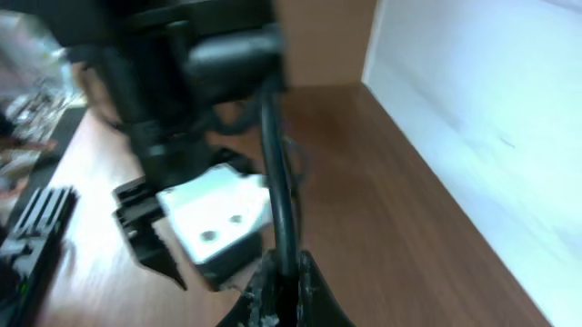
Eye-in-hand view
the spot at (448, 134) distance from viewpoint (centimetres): 60.8
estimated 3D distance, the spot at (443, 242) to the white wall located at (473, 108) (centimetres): 25.2
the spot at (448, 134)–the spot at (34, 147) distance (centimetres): 247.4
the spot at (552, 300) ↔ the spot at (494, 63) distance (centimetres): 37.6
